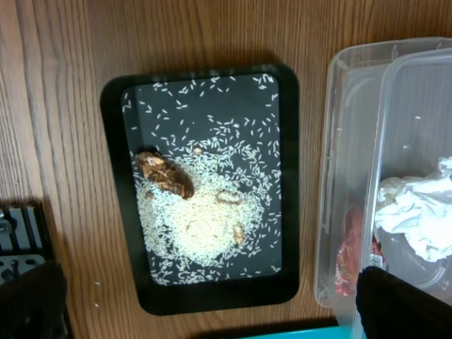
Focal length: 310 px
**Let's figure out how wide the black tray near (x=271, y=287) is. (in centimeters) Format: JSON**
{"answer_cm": 20.6}

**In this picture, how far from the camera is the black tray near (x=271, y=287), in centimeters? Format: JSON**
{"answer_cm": 39.5}

